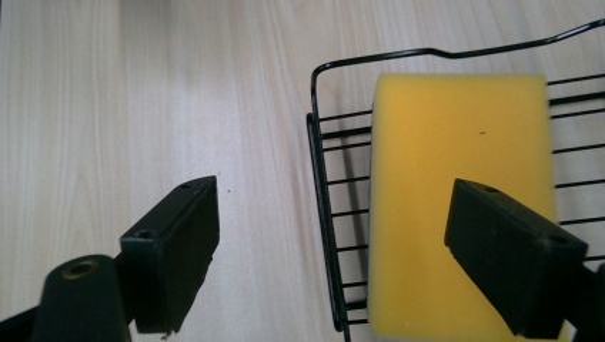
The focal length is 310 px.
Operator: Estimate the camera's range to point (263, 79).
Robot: 0.218 metres
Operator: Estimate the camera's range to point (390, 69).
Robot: 0.208 metres
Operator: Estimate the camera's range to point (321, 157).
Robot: 0.161 metres
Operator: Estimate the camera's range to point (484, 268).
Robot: 0.077 metres
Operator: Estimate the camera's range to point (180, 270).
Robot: 0.071 metres
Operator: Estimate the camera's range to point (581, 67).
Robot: 0.193 metres
